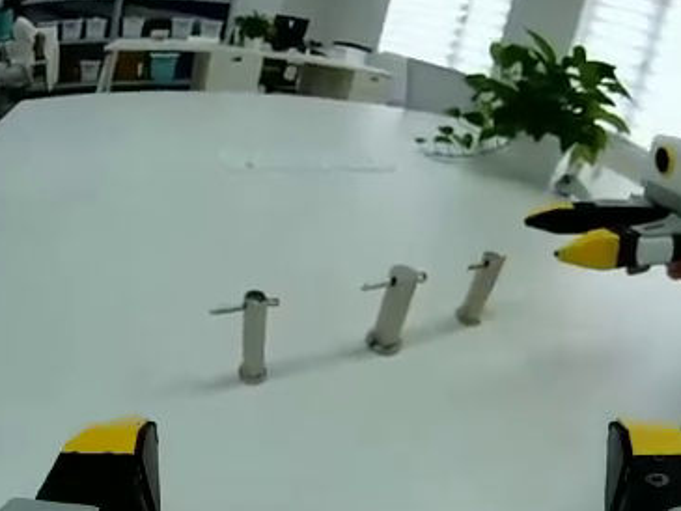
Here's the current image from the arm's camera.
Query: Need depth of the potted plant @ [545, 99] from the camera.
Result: 0.75 m
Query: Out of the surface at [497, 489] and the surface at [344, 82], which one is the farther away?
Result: the surface at [344, 82]
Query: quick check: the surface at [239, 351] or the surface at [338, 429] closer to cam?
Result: the surface at [338, 429]
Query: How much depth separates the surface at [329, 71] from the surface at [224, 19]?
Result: 0.91 m
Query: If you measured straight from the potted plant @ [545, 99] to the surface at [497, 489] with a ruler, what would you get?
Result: 0.82 m
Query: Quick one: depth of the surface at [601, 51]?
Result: 1.92 m
